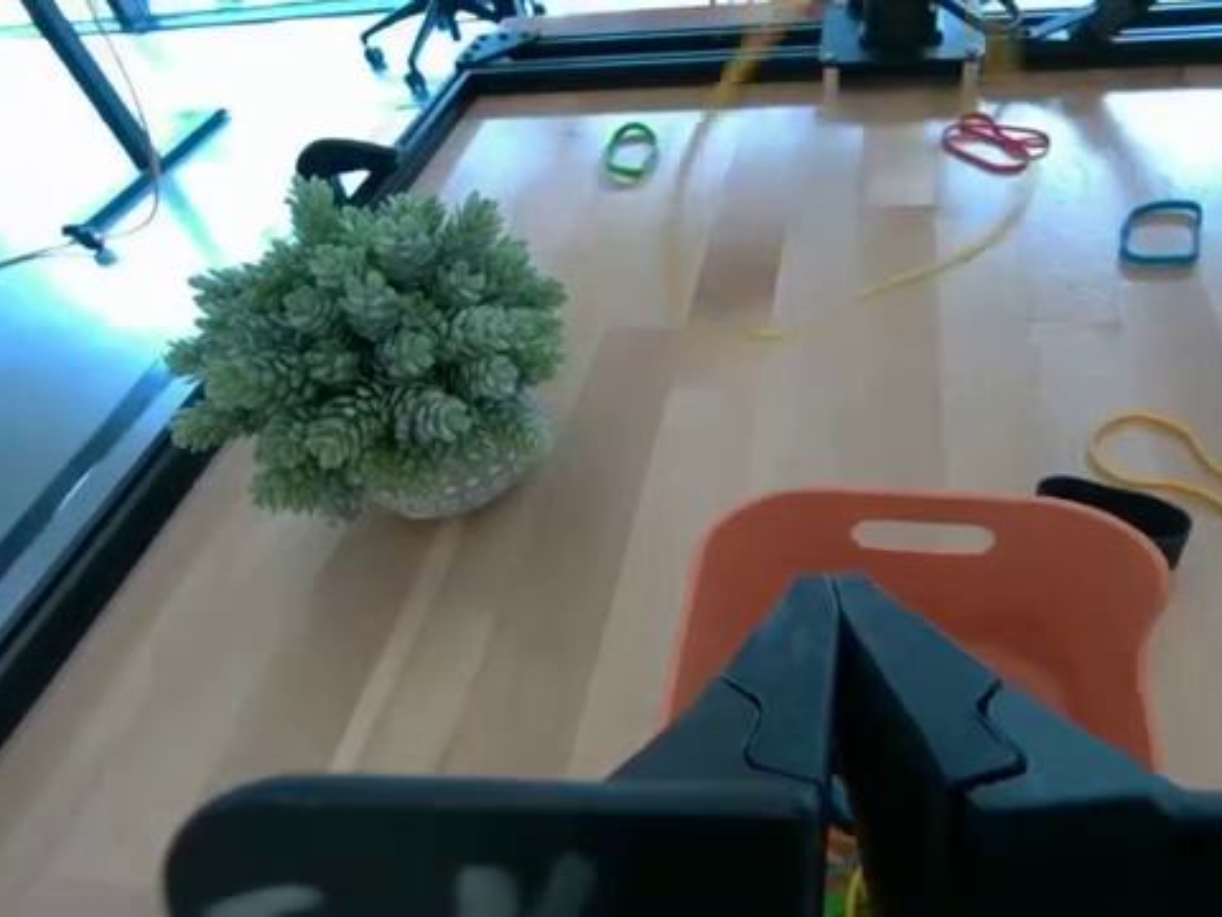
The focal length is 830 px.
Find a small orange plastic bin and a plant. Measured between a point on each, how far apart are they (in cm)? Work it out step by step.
Small orange plastic bin: pixel (1045, 602), depth ≈ 28.9 cm
Plant: pixel (372, 347), depth ≈ 30.8 cm
Gap in the image plane ≈ 26.1 cm
Depth gap = 30.8 - 28.9 = 1.9 cm
Distance = √(gap in the image plane² + depth gap²) = √(26.1² + 1.9²) = 26.2 cm
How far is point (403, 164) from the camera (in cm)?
61.3
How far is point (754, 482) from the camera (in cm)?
38.6
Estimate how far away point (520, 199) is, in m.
0.587
